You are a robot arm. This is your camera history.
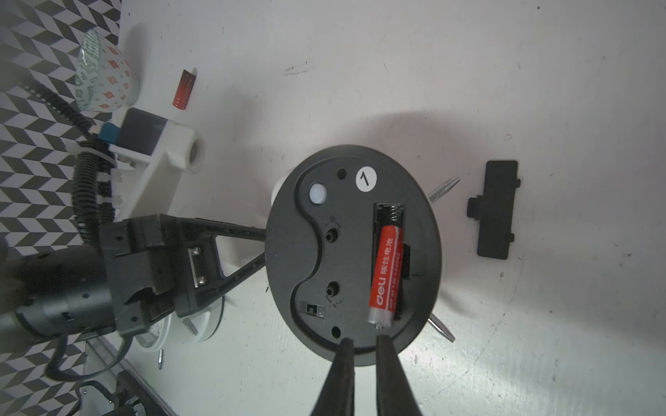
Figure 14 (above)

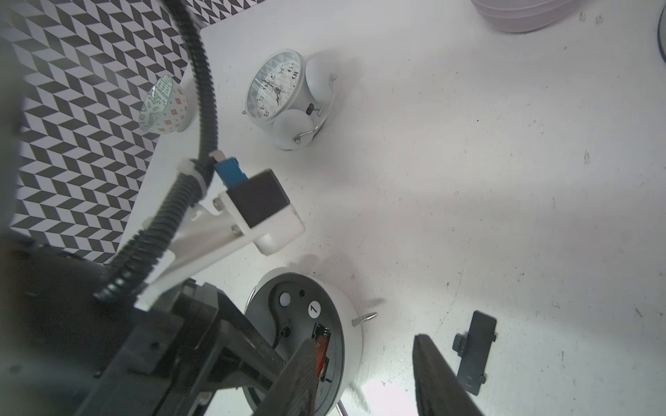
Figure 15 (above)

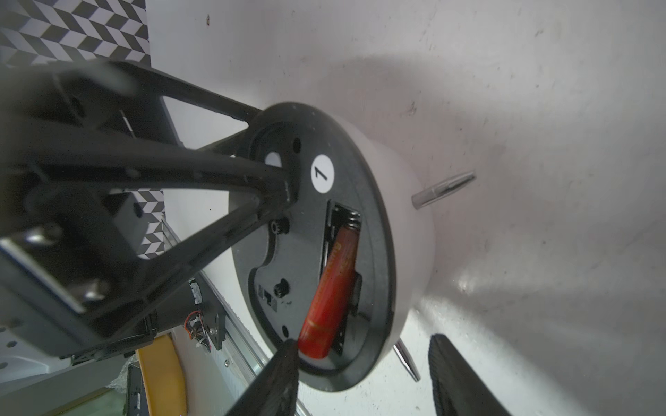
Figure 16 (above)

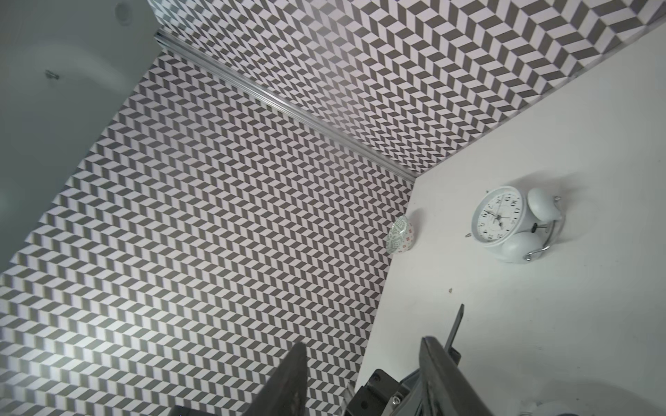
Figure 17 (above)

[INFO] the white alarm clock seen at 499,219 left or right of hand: right
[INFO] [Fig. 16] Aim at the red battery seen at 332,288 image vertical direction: up
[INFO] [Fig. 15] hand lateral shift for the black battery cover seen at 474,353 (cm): 9 right
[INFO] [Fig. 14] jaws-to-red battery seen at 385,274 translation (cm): 2 right, then 1 up, then 3 forward
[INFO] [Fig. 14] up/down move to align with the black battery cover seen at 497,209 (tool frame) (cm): 3 up
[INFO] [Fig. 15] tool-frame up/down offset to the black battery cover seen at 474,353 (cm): 8 down
